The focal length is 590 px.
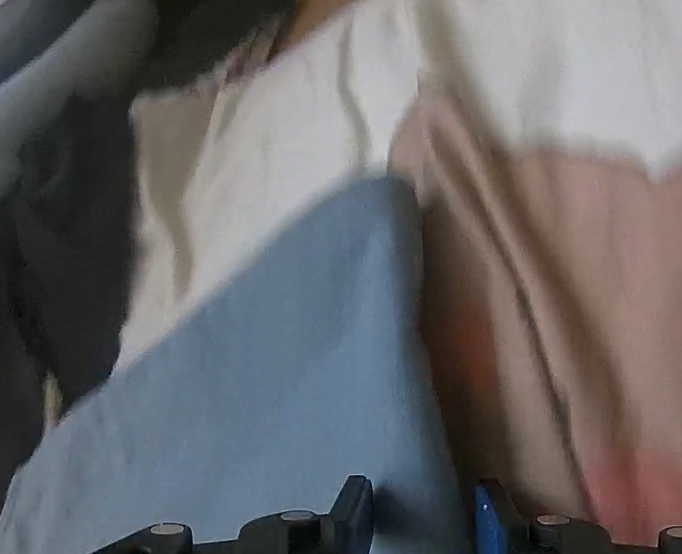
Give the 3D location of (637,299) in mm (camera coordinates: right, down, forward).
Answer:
(81, 5, 152)

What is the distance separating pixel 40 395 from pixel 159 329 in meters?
0.331

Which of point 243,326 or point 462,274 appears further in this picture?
point 243,326

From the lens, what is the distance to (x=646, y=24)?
17.7 centimetres

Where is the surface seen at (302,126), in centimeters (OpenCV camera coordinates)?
(-2.2, -8.0, 31.6)

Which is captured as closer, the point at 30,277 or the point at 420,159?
the point at 420,159

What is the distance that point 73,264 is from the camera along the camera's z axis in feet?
1.373

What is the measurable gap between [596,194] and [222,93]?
30.7 centimetres

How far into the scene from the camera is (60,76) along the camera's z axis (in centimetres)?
43.7

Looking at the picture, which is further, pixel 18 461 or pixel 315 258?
pixel 18 461

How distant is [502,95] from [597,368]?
0.382 ft

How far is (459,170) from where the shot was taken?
0.709ft

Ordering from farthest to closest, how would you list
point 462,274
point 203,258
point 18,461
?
point 18,461, point 203,258, point 462,274

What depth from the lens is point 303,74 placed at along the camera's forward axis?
0.332 metres

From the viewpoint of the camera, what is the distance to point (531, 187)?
194 millimetres

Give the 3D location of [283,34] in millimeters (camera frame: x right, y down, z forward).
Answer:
(-48, -186, 435)

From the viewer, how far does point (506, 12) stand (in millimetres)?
228

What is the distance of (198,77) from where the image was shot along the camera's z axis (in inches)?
17.12

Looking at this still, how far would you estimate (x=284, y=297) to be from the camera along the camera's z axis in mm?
215

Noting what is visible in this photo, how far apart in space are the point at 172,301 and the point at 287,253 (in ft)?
0.564

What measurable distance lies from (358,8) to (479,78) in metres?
0.126

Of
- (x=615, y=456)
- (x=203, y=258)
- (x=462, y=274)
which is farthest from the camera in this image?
(x=203, y=258)

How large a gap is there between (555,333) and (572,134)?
73 mm
